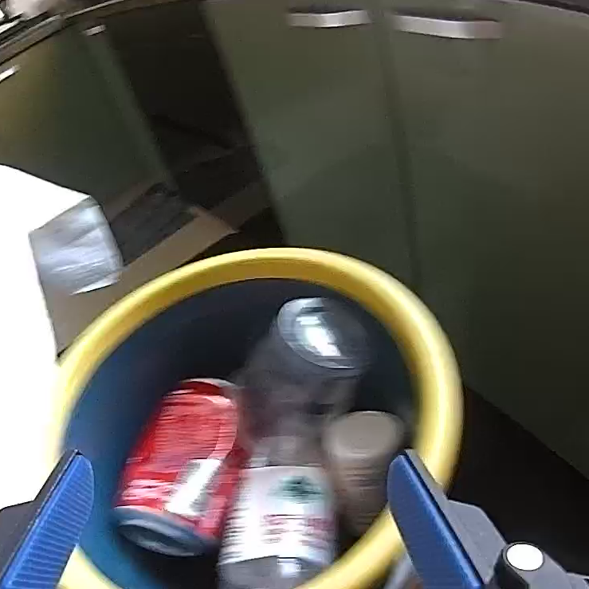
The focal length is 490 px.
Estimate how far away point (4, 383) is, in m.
0.269
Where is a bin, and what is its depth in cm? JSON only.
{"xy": [198, 318], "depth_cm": 33.2}
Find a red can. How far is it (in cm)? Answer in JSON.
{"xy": [180, 480], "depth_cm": 28.9}
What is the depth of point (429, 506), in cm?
8.9
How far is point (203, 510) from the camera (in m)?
0.280
